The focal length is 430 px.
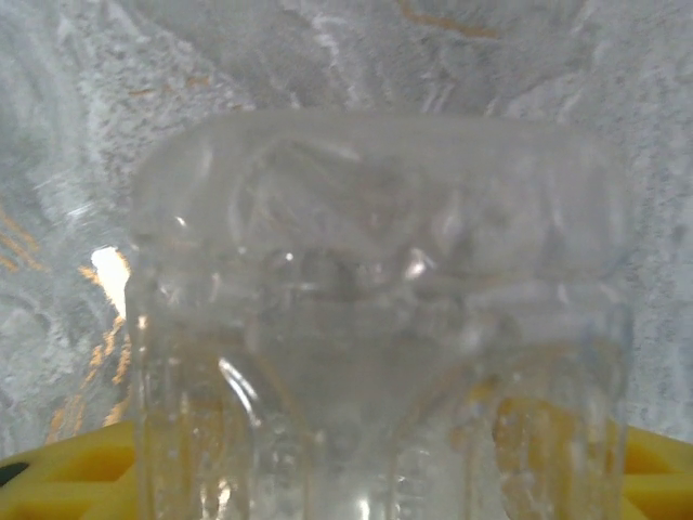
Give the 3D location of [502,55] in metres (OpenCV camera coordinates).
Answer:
(0.033, -0.045, 0.092)

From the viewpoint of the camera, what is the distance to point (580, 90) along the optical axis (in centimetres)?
9.5

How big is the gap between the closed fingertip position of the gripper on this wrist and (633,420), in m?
0.072

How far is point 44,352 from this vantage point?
0.088m

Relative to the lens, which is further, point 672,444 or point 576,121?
point 576,121

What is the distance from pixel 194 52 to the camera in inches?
3.34

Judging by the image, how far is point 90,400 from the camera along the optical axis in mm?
91

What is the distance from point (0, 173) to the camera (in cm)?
8.3

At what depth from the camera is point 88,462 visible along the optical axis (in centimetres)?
6.9

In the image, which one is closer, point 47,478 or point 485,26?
point 47,478

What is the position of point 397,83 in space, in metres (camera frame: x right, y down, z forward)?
(0.010, -0.038, 0.090)

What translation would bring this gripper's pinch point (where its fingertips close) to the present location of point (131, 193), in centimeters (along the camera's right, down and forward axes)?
(-4.7, -4.9, -0.6)

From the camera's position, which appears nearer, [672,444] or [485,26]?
[672,444]

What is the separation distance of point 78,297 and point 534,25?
0.114 metres

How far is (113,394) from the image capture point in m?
0.091

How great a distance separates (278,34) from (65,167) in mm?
51

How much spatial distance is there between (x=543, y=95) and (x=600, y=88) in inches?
0.55

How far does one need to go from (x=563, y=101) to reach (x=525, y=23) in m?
0.019

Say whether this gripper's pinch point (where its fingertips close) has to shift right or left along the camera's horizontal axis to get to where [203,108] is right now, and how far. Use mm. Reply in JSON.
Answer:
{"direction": "left", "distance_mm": 32}

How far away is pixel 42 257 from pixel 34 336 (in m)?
0.017

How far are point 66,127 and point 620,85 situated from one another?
12.0cm

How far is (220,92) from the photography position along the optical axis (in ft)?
0.284

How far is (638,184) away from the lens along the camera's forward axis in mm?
100

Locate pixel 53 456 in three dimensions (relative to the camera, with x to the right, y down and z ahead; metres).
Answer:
(-0.047, 0.031, 0.066)
